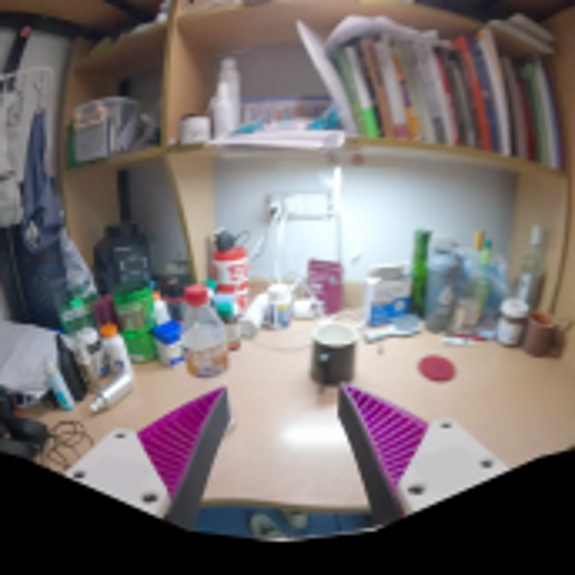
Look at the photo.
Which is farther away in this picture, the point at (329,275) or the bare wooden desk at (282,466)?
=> The point at (329,275)
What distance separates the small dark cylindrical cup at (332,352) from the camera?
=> About 53.3 cm
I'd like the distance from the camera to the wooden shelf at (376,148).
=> About 55.6 cm
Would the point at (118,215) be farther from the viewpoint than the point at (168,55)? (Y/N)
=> Y
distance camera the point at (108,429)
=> About 40.7 cm
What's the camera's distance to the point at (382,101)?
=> About 50.2 cm
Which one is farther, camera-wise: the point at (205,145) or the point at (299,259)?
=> The point at (299,259)
